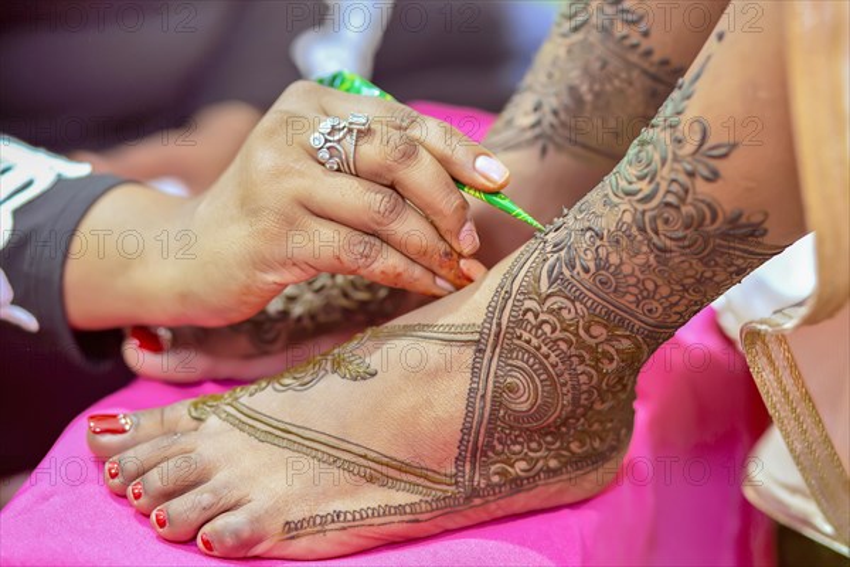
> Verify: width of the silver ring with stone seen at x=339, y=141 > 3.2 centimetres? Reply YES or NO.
NO
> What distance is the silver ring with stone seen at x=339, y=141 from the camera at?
Close to 56.0 centimetres.
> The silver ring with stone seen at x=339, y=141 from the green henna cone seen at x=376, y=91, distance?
Around 5.4 centimetres, point to point.
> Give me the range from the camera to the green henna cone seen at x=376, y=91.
Looks like 60.5 centimetres.
